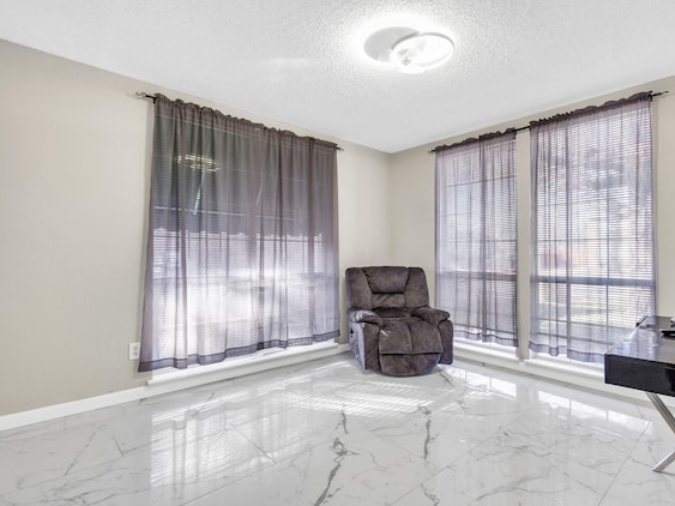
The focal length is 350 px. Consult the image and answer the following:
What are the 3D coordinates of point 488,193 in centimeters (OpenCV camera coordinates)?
(155, -61, 354)

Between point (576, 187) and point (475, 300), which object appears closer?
point (576, 187)

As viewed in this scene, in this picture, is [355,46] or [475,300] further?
[475,300]

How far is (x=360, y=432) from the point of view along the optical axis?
7.30ft

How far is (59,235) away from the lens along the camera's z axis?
8.19 feet

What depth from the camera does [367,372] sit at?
3.36m

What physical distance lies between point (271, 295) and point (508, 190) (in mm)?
2529

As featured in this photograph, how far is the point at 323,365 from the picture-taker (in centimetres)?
363

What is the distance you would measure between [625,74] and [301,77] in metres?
2.40

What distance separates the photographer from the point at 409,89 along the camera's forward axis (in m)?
2.80

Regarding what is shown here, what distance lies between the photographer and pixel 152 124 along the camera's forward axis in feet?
9.36

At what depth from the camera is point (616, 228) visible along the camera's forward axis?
272cm

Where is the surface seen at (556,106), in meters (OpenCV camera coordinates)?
(1.97, -1.32, 3.08)

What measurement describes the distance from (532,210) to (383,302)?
179 cm

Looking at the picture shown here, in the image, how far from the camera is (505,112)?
127 inches

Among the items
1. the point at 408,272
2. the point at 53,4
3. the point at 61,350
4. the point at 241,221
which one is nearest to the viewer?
the point at 53,4

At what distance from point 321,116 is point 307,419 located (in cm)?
266

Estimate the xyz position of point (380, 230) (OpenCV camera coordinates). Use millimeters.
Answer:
(566, -288, 4550)

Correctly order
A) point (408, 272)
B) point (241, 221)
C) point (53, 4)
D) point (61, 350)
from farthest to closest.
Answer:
1. point (408, 272)
2. point (241, 221)
3. point (61, 350)
4. point (53, 4)

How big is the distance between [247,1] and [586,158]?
282 centimetres

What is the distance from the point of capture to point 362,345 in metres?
3.32

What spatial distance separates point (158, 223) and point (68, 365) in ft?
3.76

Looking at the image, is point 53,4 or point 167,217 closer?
point 53,4
